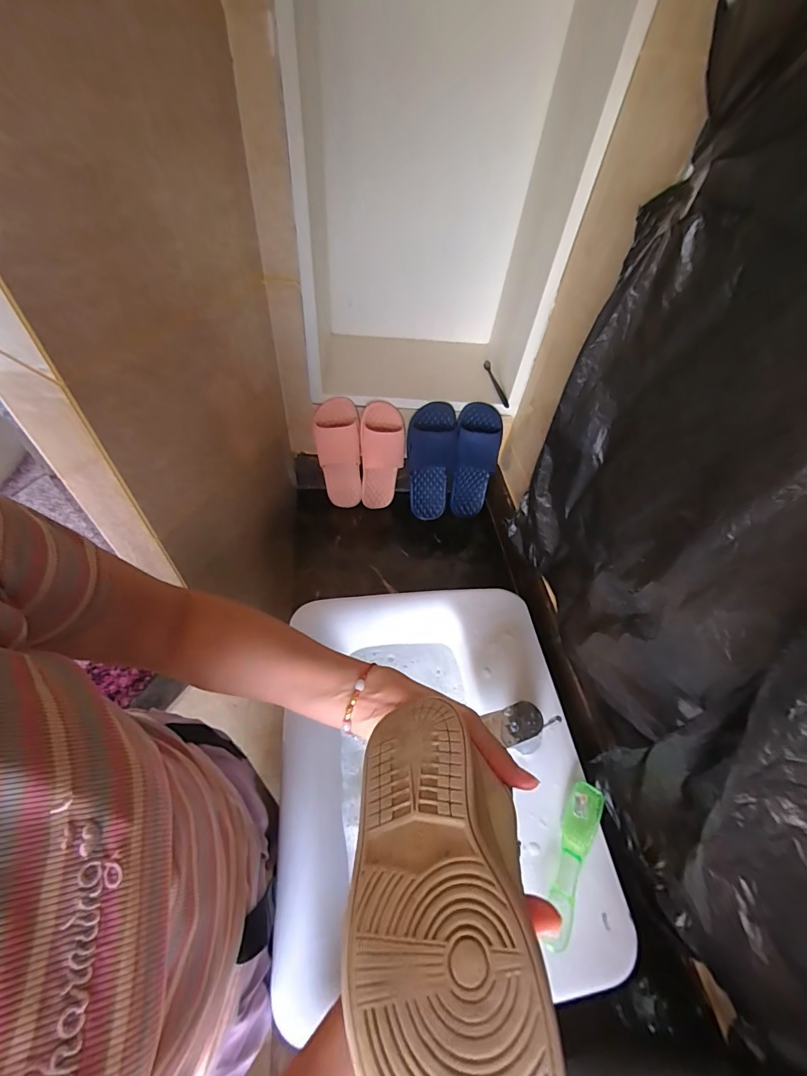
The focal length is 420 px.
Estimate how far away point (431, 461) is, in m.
0.953
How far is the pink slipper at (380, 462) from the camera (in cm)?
99.2
